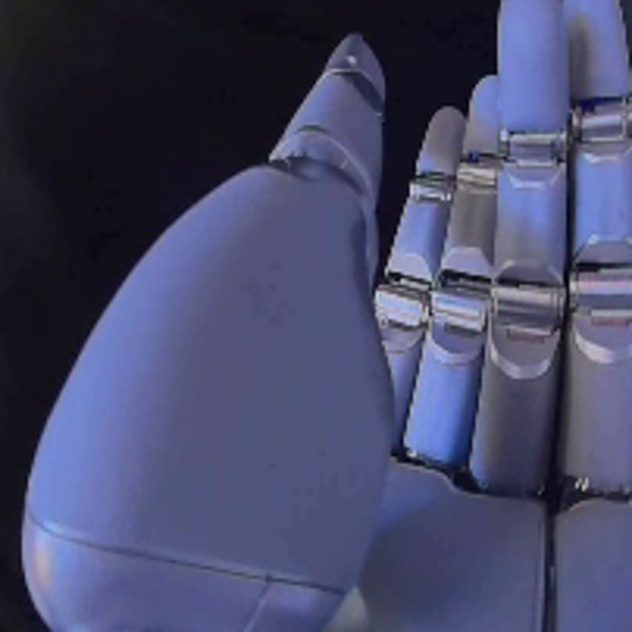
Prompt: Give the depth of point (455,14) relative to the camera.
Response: 62.1 cm

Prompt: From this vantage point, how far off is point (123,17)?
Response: 76.3 cm

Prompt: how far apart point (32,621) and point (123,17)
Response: 96.5 cm

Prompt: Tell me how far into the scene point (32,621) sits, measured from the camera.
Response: 59.0 cm

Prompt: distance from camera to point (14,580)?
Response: 60.0 cm

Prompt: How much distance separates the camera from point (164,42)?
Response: 72.7 cm

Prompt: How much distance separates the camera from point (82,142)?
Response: 72.5 cm

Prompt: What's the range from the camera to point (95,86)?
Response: 74.4 cm

